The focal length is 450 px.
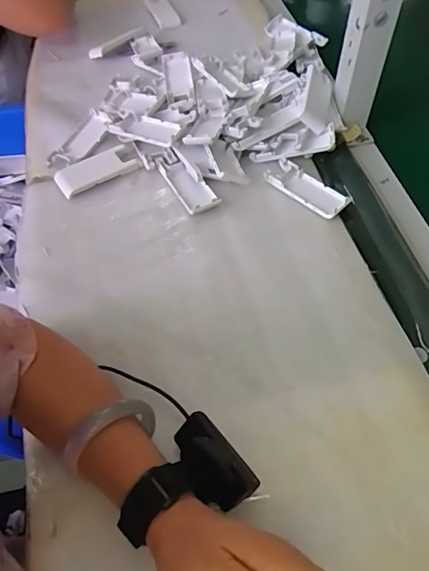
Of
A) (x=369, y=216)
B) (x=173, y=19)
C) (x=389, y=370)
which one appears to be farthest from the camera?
(x=173, y=19)

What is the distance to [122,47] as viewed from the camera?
713 millimetres

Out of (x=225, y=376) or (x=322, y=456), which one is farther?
(x=225, y=376)

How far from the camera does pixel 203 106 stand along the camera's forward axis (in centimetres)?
56.0

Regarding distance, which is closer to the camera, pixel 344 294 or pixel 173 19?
pixel 344 294

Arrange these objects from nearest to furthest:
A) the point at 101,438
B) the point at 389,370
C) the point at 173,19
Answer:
the point at 101,438
the point at 389,370
the point at 173,19

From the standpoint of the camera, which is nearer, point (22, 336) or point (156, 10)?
point (22, 336)

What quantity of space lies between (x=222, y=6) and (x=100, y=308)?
64.1 cm

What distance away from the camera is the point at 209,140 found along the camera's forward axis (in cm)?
52.4

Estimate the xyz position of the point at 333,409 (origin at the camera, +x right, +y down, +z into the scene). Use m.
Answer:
(0.101, 0.106, 0.379)

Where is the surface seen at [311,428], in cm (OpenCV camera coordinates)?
(8.1, 12.0, 37.1)

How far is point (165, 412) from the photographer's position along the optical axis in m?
0.378

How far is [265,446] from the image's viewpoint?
366 mm

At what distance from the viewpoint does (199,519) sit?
266 millimetres

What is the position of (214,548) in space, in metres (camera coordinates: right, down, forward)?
(0.000, 0.145, 0.245)

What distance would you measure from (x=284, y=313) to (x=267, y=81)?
338 mm

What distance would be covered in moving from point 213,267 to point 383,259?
0.185 meters

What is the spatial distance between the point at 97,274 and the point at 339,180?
0.323 m

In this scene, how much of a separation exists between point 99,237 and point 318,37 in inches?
18.94

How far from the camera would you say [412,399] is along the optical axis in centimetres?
38.6

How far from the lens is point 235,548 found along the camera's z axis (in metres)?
0.245

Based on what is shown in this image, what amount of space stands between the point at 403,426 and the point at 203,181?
0.337 metres

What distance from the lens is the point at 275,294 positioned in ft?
1.521
